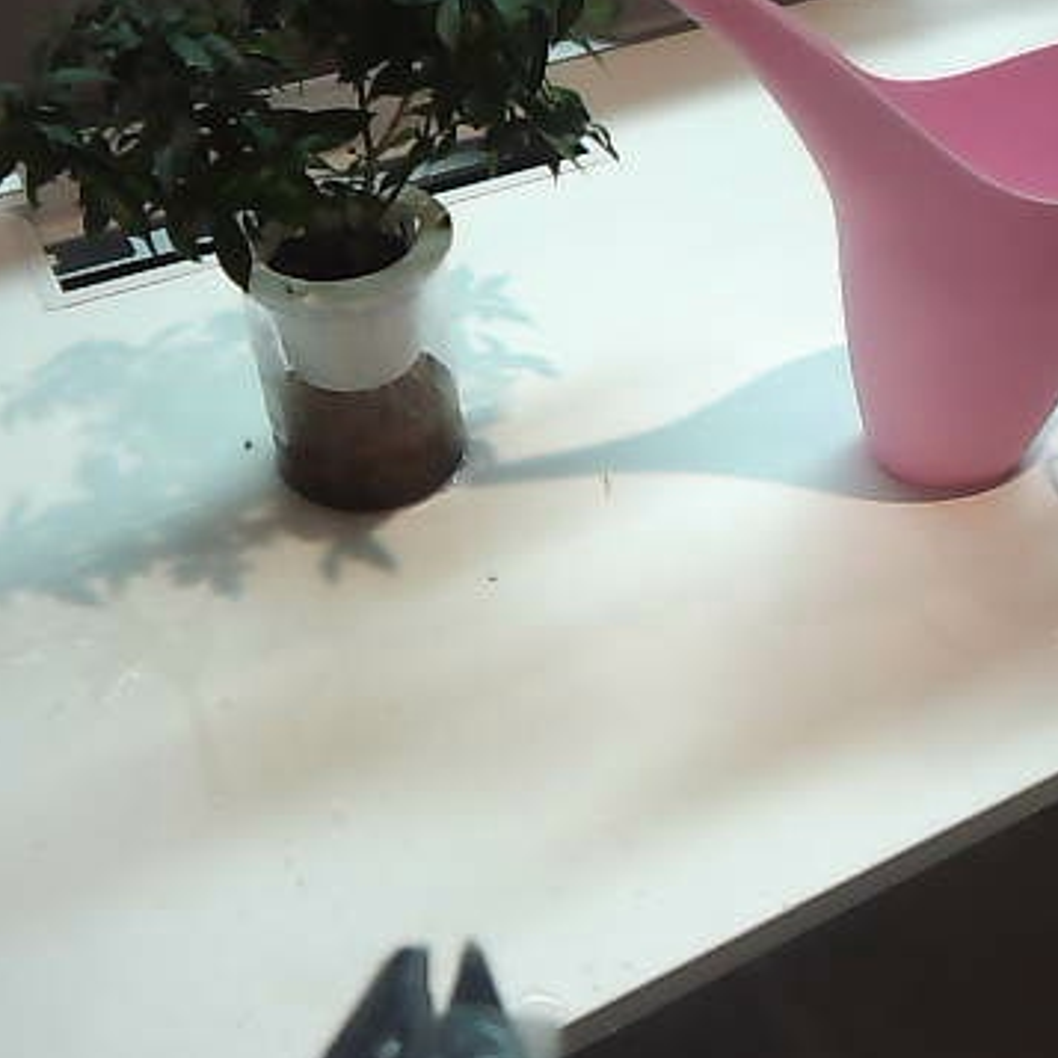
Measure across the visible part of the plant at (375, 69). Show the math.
Real span ~ 22.3 cm
Opposite edges: (93, 2), (594, 122)
Apparent span = sqrt((594 - 93)**2 + (122 - 2)**2) = 515 px
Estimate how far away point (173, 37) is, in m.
0.506
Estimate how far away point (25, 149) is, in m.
0.491
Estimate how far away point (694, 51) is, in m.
1.100
